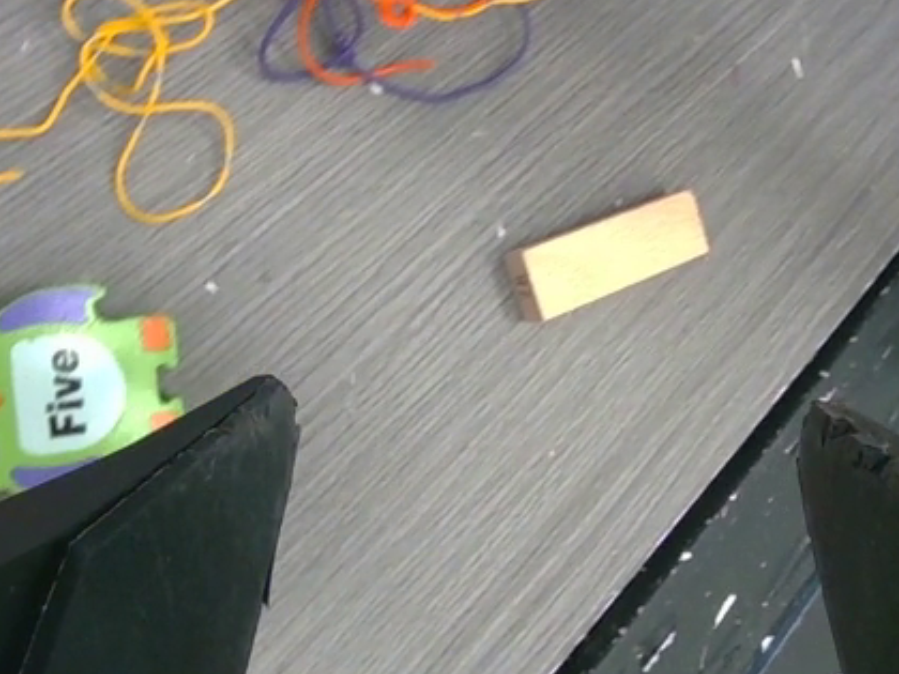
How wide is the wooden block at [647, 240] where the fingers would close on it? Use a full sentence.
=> The real-world width of the wooden block at [647, 240] is close to 24 millimeters.
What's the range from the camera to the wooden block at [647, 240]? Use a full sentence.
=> The camera sees the wooden block at [647, 240] at a depth of 327 millimeters.
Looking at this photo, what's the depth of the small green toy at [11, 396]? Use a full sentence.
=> From where the picture was taken, the small green toy at [11, 396] is about 221 millimeters away.
